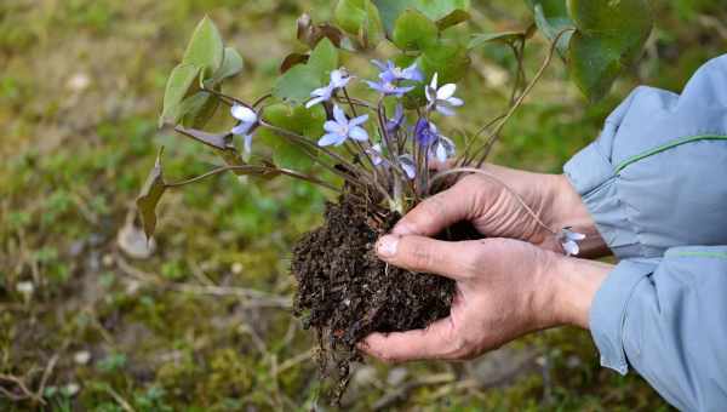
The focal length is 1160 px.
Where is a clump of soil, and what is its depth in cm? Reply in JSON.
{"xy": [358, 285], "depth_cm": 77.5}
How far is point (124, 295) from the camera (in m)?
1.018
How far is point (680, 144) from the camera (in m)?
0.754
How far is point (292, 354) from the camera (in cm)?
98.2
